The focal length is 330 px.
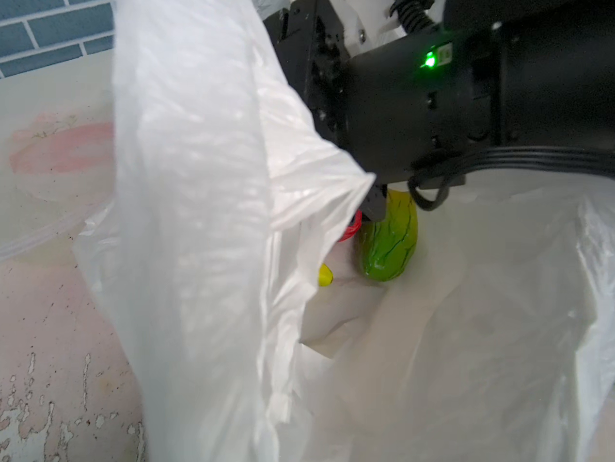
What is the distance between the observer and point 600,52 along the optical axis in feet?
0.355

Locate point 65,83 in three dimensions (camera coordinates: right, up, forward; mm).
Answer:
(-338, 192, 415)

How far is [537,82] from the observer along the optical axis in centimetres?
11.7

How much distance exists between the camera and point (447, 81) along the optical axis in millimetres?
112

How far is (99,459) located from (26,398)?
0.078 meters

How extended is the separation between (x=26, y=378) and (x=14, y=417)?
27 millimetres

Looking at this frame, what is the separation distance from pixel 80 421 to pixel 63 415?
0.048ft

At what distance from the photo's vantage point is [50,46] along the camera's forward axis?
45.1 centimetres

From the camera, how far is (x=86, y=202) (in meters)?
0.318

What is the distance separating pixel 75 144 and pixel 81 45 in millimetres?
223

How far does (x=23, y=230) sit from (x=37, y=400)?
166 mm

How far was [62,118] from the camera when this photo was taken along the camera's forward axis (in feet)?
1.246

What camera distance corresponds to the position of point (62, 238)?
291mm

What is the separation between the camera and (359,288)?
30.5cm

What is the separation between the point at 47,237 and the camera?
0.943 ft

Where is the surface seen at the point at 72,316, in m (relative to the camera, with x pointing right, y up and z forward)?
(-0.209, -0.071, 0.252)

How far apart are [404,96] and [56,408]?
294 millimetres

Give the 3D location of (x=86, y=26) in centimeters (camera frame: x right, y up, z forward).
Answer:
(-33.9, 29.3, 47.0)

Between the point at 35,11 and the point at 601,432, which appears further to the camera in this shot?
the point at 35,11
